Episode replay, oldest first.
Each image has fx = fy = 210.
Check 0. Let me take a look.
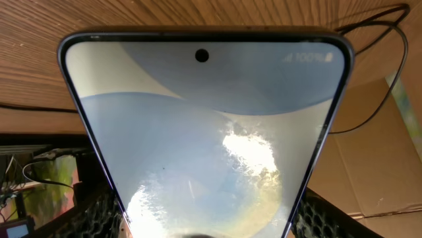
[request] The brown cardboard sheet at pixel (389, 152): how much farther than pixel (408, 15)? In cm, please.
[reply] 43 cm
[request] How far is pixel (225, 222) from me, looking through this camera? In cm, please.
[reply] 10 cm
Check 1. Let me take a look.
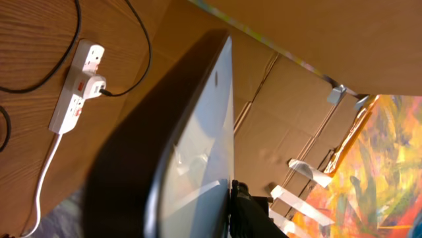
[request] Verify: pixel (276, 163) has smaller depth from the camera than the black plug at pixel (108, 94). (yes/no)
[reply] no
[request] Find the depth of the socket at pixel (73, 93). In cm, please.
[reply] 42 cm
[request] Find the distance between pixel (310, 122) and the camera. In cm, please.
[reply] 86 cm
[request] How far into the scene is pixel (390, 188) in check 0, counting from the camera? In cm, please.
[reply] 71 cm
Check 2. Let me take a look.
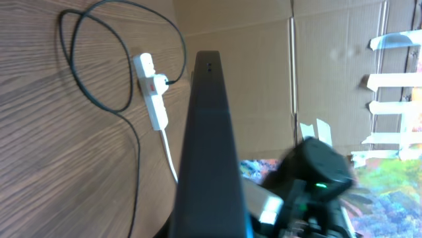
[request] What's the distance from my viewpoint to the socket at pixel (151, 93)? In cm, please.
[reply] 54 cm
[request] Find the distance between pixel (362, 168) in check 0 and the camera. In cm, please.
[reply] 75 cm
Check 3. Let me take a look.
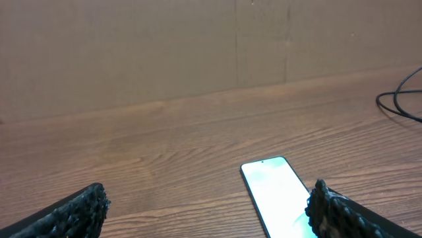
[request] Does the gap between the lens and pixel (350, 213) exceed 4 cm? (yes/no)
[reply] yes
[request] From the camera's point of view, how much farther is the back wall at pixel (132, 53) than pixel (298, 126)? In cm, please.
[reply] 12 cm
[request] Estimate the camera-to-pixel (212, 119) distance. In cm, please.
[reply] 50 cm
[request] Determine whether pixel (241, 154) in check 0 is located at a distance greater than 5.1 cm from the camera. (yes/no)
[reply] yes
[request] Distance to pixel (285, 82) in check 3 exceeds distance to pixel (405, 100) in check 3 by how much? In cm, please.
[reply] 16 cm
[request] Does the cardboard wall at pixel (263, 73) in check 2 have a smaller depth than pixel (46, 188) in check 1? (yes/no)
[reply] no
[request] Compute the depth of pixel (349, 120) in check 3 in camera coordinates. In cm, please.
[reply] 44 cm
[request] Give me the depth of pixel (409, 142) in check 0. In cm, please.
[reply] 71 cm
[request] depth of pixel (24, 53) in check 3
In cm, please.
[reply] 52 cm
